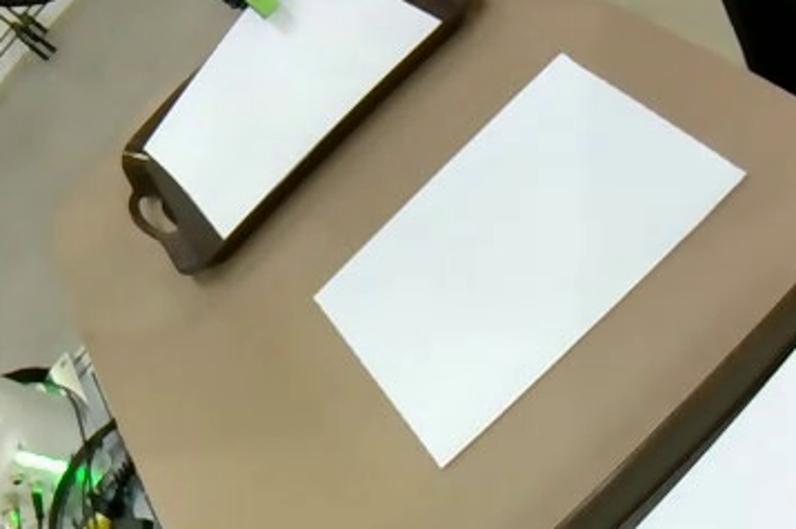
the paper near column 576, row 187 length: 293 millimetres.
the paper near column 576, row 187 distance from viewpoint: 582 millimetres.
